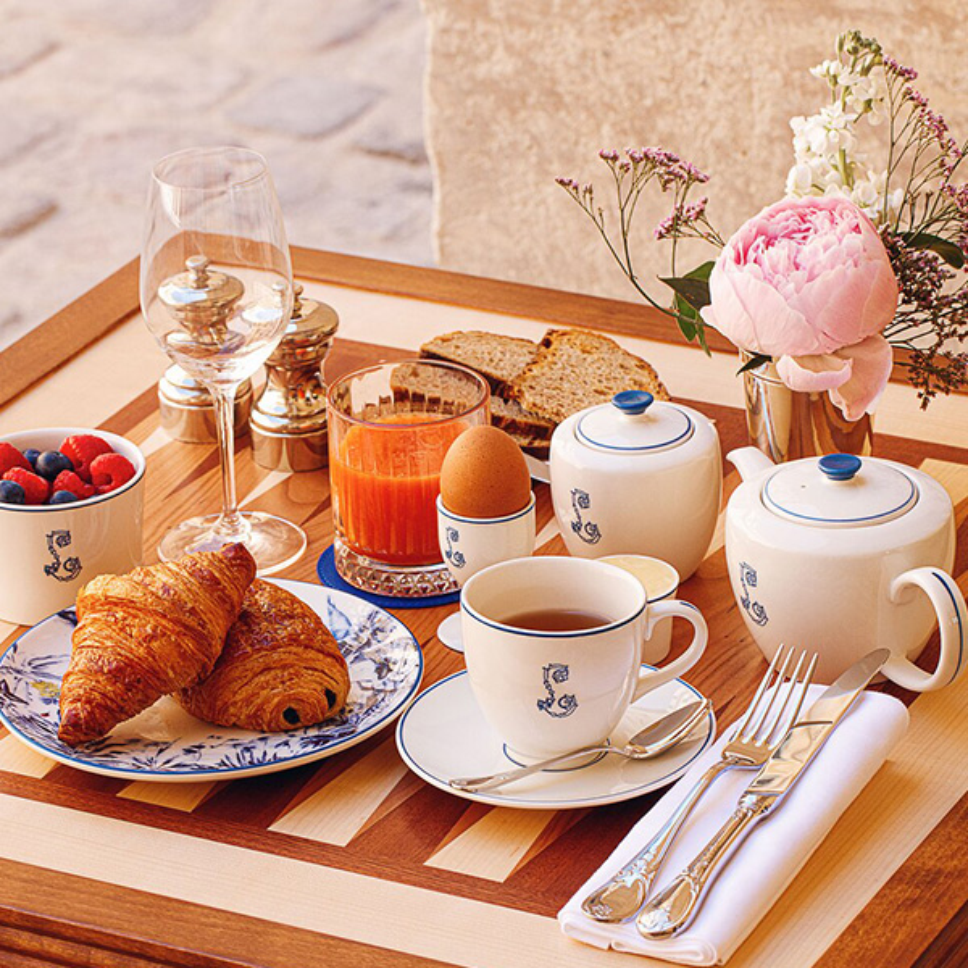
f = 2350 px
The camera is separated from the silver fork by 1.04 metres.
The camera is separated from the surface at (542,402) by 1.36 metres.
The camera is separated from the white folded napkin by 0.98 metres.
The camera is separated from the white saucer by 1.06 metres.
The camera is separated from the surface at (638,425) by 1.20 metres.
